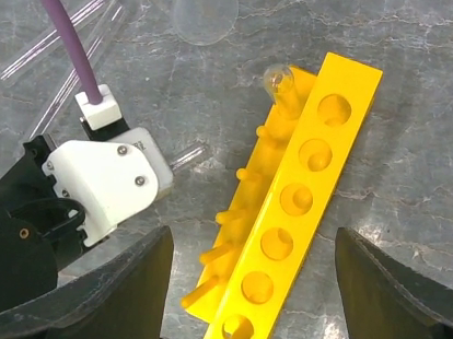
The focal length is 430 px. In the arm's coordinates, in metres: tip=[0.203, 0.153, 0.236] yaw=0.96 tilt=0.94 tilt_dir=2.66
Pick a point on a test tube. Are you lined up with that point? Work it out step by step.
Test tube: pixel (35, 51)
Going straight down, the gripper lands at: (291, 220)
Gap right in the picture ≈ -0.259 m
Gap up in the picture ≈ 0.161 m
Picture right, in the arm's axes = (cos(yaw), sin(yaw)) = (cos(0.96), sin(0.96)) = (0.574, 0.819)
Picture up, in the arm's axes = (-sin(yaw), cos(yaw)) = (-0.819, 0.574)
Move = gap right × picture right + gap up × picture up = -0.259 × (0.574, 0.819) + 0.161 × (-0.819, 0.574) = (-0.281, -0.120) m
Target = tip + move = (0.203, 0.153) + (-0.281, -0.120) = (-0.078, 0.033) m
Distance to move = √((-0.281)² + (-0.120)²) = 0.306 m
Lined up (within 0.02 m)? 0.306 ≥ 0.02, so no
